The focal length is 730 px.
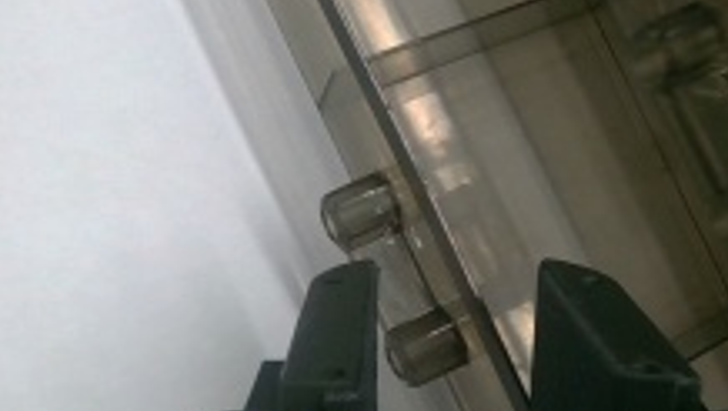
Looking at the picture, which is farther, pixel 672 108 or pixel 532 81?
pixel 532 81

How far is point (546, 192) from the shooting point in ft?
0.463

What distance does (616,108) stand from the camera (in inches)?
5.28

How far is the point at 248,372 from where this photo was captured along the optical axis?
128 millimetres

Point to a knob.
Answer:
[425,342]

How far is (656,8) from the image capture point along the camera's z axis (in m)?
0.109

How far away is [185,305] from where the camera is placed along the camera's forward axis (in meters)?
0.128

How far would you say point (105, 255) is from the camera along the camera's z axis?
5.01 inches

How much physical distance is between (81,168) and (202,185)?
0.068ft

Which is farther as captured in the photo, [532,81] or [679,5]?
[532,81]

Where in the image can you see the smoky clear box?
[679, 175]

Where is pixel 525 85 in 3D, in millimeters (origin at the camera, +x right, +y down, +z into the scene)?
(32, -23, 144)

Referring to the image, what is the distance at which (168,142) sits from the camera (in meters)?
0.135

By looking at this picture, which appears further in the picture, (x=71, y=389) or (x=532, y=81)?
(x=532, y=81)

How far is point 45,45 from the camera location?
134 mm

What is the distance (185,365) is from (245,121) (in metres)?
0.044

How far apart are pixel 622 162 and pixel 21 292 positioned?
0.109 meters

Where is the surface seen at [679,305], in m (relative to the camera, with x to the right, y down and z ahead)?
(0.059, 0.019, 0.132)

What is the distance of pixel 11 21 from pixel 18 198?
32mm
